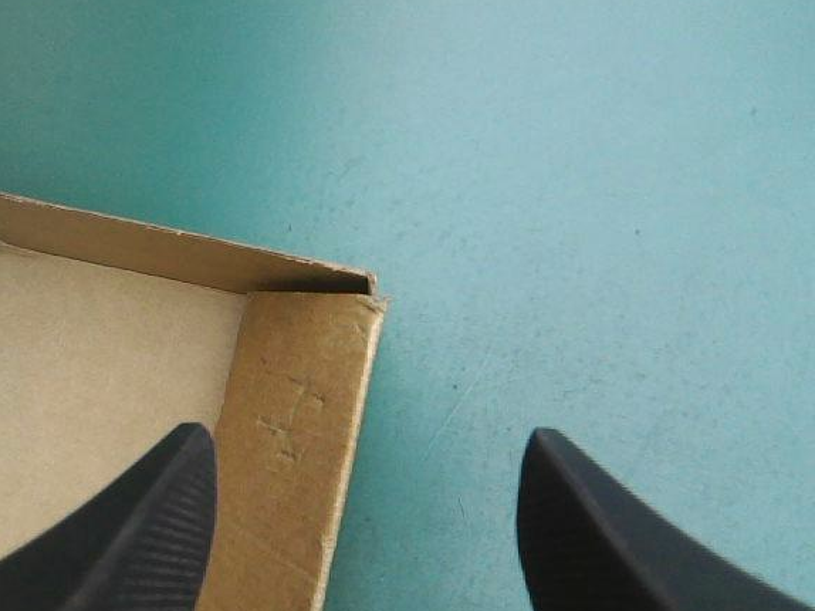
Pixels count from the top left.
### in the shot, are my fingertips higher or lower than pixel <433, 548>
higher

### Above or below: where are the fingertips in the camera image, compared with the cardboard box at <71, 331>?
below

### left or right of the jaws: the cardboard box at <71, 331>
left

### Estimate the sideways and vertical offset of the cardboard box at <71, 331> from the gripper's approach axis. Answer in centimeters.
left: 13.5, then down: 6.0

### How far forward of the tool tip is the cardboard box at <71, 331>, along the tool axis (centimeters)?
19.4

